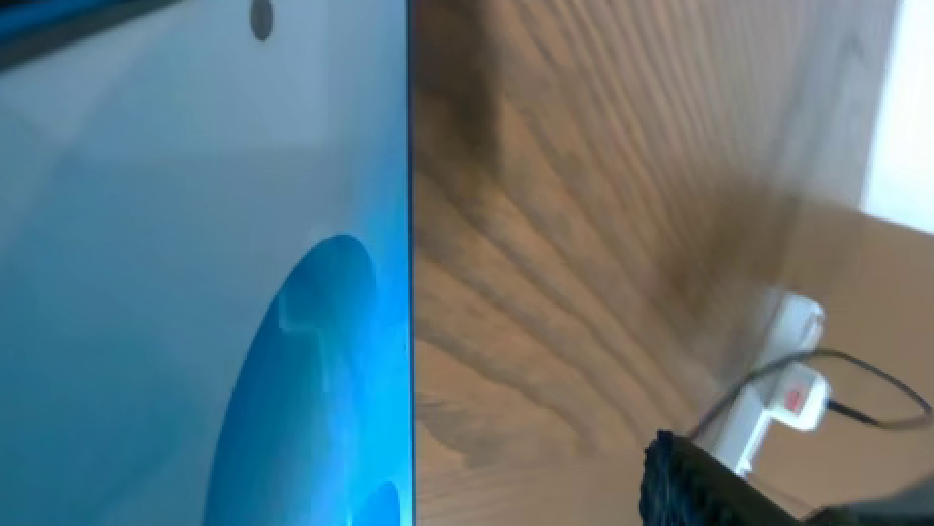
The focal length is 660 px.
To center on the phone, the arm must translate left.
The phone is at a depth of 61 mm.
